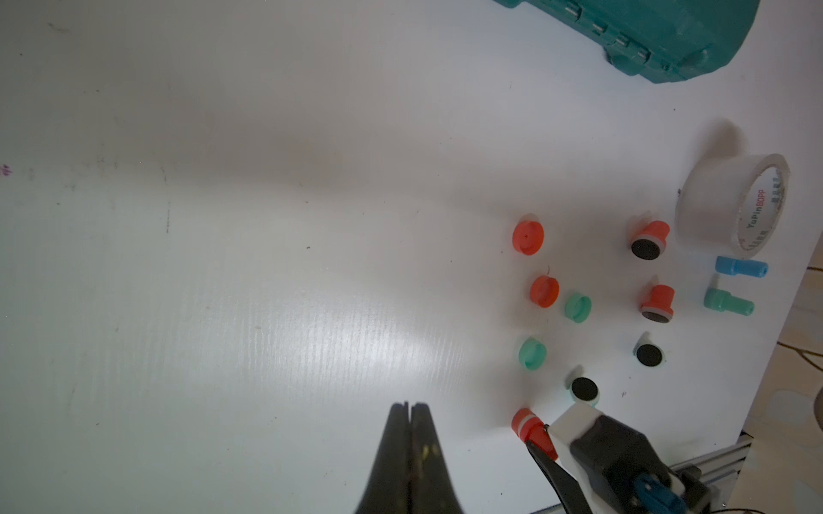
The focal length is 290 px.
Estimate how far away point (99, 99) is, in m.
0.130
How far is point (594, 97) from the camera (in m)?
0.235
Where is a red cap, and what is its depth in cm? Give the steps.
Pixel: (527, 240)
Edges: (528, 221), (528, 255)
Size in pixels = 255 - 221 = 34 px
True size ~ 2.7 cm
Distance from the camera = focal length * true size / size in pixels = 290 * 2.7 / 34 = 23.0 cm
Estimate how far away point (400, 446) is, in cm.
7.4
